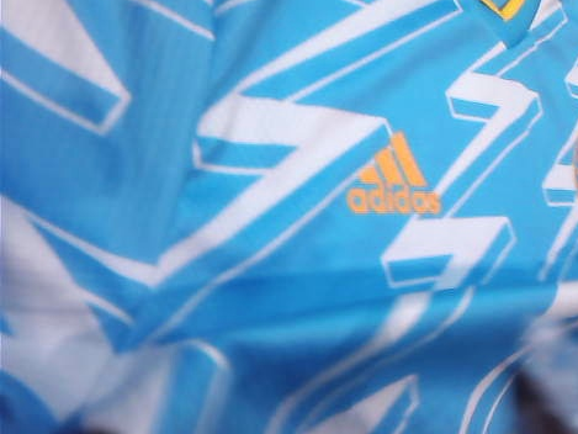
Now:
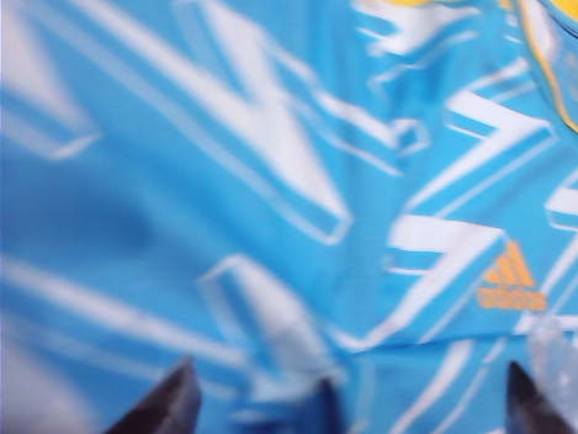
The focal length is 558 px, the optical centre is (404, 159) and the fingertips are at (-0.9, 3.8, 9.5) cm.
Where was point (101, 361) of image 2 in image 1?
out of view
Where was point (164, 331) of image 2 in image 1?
out of view
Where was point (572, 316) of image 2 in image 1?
[473, 218]
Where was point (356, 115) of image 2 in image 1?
out of view
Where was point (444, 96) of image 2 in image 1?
out of view
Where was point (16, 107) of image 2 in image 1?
out of view
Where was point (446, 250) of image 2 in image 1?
[300, 143]
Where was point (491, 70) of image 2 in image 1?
out of view
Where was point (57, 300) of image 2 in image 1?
out of view
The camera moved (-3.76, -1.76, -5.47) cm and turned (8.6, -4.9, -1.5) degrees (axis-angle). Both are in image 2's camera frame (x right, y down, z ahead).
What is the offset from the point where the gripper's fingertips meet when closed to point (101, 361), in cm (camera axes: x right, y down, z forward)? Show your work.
Match in image 1: out of view, so can't triangulate
Estimated depth ≈ 14.4 cm
Right of the camera = (x - centre x) * depth / focal length = (101 - 404) * 14.4 / 558 = -7.8 cm
Down from the camera = (y - centre y) * depth / focal length = (361 - 159) * 14.4 / 558 = 5.2 cm
Offset = (right, down, depth) - fingertips = (-7.8, 5.2, 14.4) - (-0.9, 3.8, 9.5) = (-6.9, 1.4, 4.9) cm
Would closing now pinch that exact spot? no
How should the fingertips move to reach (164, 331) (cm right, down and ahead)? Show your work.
Match in image 1: out of view, so can't triangulate
Estimated depth ≈ 15.7 cm
Right of the camera = (x - centre x) * depth / focal length = (164 - 404) * 15.7 / 558 = -6.8 cm
Down from the camera = (y - centre y) * depth / focal length = (331 - 159) * 15.7 / 558 = 4.8 cm
Offset = (right, down, depth) - fingertips = (-6.8, 4.8, 15.7) - (-0.9, 3.8, 9.5) = (-5.9, 1.0, 6.2) cm
Would closing now pinch that exact spot? no
